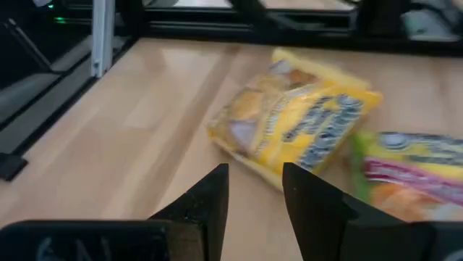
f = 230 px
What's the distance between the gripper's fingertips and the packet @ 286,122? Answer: 103 millimetres
